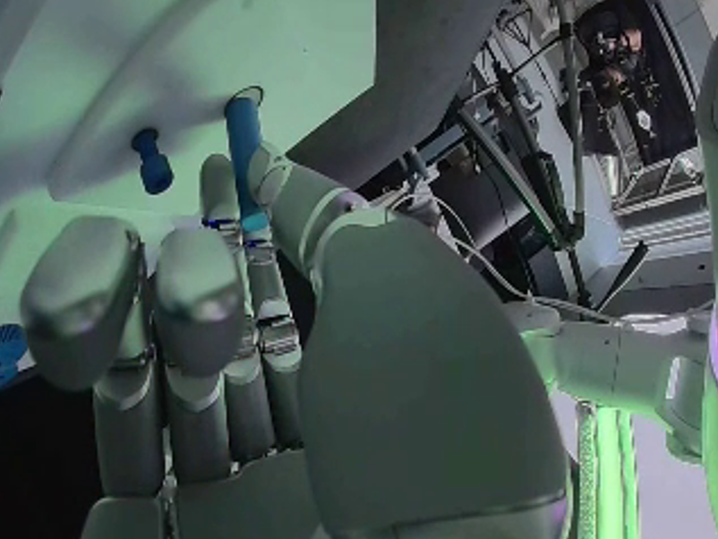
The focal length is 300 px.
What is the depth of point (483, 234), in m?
1.363
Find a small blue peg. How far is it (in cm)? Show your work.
Pixel: (148, 159)
Endpoints: (141, 129), (162, 193)
Span in the image = sqrt((162 - 141)**2 + (193 - 129)**2) = 67 px
True span ~ 2.6 cm
Depth = focal length * true span / span in the image = 300 * 2.6 / 67 = 11.6 cm
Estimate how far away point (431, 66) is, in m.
0.271
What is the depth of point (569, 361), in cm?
33.4
